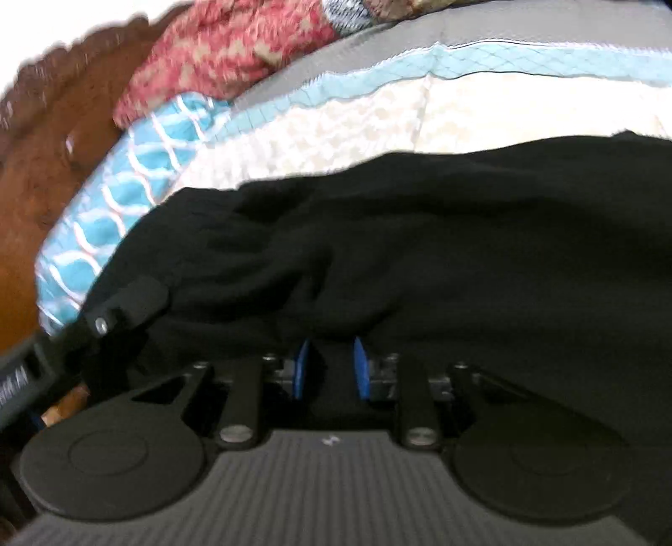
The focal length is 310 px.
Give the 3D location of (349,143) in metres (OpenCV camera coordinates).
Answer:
(0.019, -0.117, 0.274)

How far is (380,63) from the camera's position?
36.5cm

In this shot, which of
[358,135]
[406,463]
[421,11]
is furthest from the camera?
[421,11]

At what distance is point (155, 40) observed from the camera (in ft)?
2.50

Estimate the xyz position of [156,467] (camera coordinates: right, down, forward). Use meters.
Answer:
(-0.032, 0.037, 0.043)

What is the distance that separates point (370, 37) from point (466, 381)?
57.0 cm

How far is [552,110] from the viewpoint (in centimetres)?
18.5

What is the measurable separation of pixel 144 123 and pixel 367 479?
886 mm

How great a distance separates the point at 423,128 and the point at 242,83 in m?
0.55

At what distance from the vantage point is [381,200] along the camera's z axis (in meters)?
0.16

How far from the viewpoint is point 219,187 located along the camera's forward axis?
1.277 ft

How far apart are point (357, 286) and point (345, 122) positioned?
23.0 cm

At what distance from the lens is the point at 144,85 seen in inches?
26.70

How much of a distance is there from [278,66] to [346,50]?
183 mm

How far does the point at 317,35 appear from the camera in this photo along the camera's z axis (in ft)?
1.59

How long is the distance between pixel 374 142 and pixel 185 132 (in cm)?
53.2

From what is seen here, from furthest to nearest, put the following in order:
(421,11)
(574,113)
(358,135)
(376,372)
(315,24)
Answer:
(315,24) → (421,11) → (358,135) → (574,113) → (376,372)

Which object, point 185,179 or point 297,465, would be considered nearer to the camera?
point 297,465

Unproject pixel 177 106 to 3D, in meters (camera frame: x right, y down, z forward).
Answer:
(-0.358, -0.386, 0.610)

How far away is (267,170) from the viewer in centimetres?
32.4

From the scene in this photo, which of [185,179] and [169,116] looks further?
[169,116]

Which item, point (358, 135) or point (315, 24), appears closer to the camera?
point (358, 135)

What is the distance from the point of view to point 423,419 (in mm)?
61
